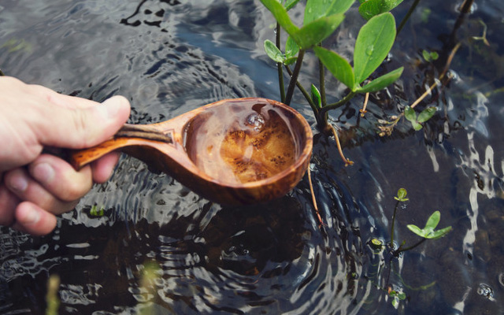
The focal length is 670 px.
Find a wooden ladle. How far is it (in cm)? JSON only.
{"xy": [220, 150], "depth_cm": 50.9}
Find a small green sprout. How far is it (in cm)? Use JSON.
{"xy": [430, 227], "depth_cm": 47.7}
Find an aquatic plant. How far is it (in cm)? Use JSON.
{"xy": [402, 248], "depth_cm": 49.8}
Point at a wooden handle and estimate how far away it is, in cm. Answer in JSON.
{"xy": [119, 143], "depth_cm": 45.8}
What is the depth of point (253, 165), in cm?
50.3
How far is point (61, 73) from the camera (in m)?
0.602
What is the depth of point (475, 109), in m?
0.571
